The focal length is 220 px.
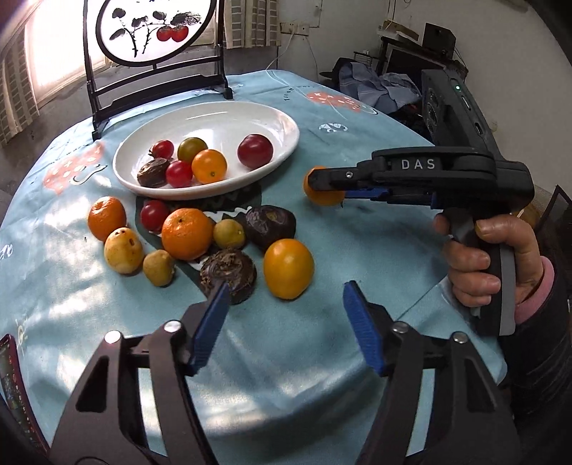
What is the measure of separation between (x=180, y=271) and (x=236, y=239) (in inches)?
2.19

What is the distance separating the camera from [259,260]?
0.585 feet

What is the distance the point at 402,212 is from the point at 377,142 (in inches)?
6.18

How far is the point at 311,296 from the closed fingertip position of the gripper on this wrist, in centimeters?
3.8

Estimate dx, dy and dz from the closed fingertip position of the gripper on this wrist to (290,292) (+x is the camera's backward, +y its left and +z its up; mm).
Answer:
(-13, -3, -9)

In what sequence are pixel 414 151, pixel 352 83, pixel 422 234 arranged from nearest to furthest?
pixel 414 151 → pixel 422 234 → pixel 352 83

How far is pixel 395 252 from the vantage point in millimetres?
187

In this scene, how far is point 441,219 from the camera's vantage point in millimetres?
139

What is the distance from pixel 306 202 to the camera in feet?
0.737

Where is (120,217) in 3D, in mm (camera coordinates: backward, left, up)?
(-171, 163, 9)

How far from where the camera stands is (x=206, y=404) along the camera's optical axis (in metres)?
0.099

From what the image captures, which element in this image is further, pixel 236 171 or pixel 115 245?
pixel 236 171

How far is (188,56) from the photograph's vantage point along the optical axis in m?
0.776

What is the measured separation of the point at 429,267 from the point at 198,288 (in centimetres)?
20.7

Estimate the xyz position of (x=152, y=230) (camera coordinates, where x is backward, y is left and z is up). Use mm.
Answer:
(-182, 128, -3)

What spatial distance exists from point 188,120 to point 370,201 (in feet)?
1.044

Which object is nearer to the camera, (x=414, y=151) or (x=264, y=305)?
(x=414, y=151)

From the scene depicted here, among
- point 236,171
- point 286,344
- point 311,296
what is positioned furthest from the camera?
point 236,171

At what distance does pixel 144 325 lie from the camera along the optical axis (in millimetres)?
129

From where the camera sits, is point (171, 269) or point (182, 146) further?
point (182, 146)

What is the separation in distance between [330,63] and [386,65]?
42.8 centimetres

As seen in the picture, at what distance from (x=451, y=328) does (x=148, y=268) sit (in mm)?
248

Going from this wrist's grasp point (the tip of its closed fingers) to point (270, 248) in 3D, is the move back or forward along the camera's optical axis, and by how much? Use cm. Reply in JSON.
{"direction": "forward", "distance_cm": 2.3}

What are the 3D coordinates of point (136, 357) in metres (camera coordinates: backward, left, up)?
(-0.057, 0.056, -0.049)

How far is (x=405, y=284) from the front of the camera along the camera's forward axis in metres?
0.165

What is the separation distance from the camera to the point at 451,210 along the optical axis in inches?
5.30

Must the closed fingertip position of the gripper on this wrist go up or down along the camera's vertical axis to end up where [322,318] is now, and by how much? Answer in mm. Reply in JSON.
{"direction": "down", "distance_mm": 31}
